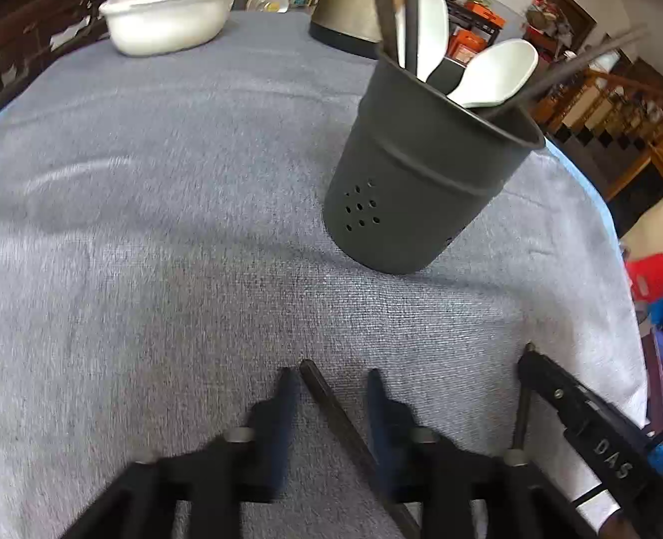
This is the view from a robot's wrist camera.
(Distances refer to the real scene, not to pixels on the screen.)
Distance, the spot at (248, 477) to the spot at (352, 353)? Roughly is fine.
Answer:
87 millimetres or so.
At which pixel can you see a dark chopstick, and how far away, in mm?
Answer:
(358, 449), 119 millimetres
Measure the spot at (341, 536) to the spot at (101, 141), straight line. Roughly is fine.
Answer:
Around 298 millimetres.
